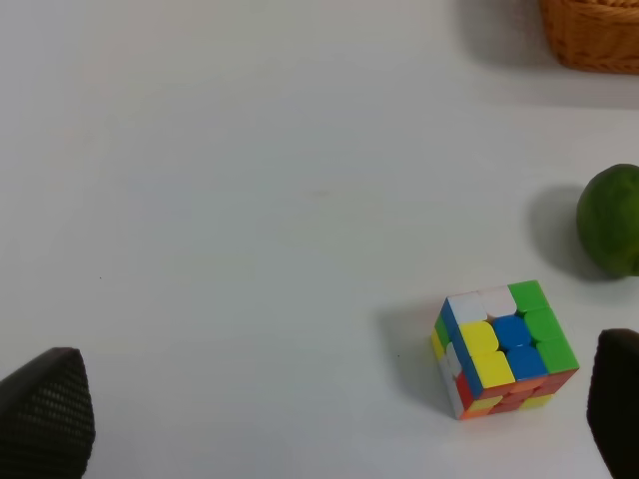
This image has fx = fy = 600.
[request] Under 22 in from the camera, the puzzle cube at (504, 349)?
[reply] Yes.
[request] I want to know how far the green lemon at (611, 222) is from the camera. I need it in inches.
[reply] Roughly 12.6 in.
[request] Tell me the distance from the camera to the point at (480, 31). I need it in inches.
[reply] Around 18.5 in.
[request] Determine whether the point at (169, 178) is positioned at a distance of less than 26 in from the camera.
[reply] Yes.
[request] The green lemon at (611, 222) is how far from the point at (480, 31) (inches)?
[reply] approx 8.5 in
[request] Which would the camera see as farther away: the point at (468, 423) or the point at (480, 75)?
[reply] I think the point at (480, 75).
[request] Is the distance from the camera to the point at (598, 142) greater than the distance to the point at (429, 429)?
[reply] Yes.
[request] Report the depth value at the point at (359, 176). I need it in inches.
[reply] It's about 15.5 in away.
